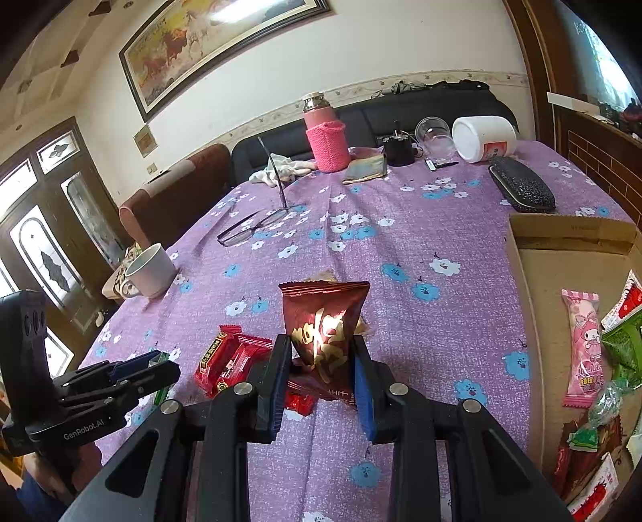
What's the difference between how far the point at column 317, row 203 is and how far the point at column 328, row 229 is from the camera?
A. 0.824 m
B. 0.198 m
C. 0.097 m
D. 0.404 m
C. 0.097 m
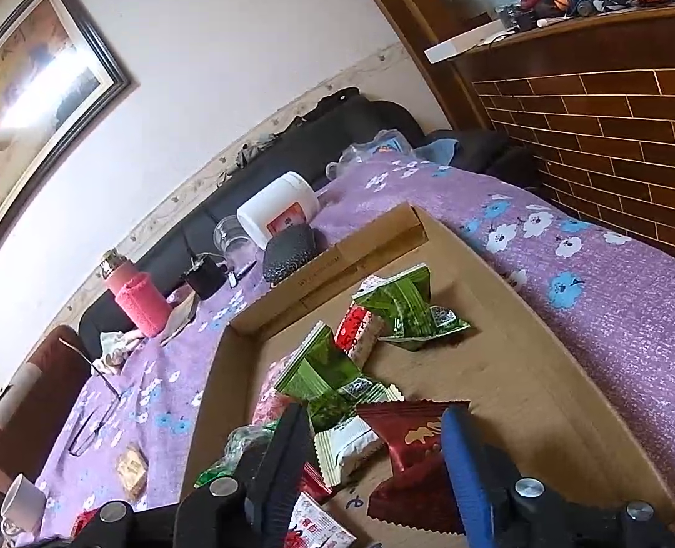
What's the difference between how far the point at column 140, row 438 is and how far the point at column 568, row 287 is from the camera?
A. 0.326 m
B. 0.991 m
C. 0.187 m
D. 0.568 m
C. 0.187 m
